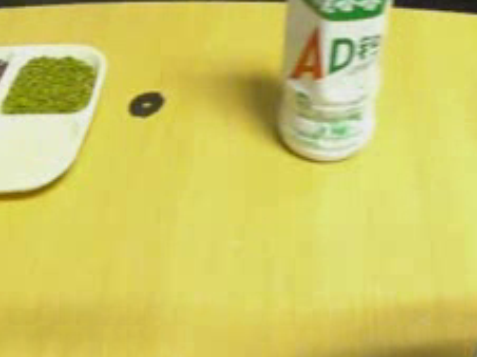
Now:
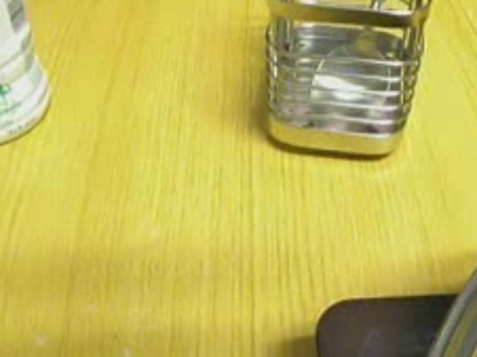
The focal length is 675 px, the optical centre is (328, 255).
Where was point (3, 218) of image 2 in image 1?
[367, 221]
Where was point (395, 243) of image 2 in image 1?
out of view
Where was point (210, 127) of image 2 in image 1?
out of view
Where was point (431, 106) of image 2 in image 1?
out of view
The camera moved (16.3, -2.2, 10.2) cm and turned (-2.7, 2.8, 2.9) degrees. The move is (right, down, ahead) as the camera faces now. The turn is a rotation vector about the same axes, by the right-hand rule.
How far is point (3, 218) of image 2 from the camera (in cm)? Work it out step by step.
In image 1: (367, 221)
Lens distortion: too large to triangulate
Depth by eye: about 30.8 cm
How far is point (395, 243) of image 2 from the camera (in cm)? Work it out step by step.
In image 1: out of view, so can't triangulate
Depth by eye: about 30.6 cm
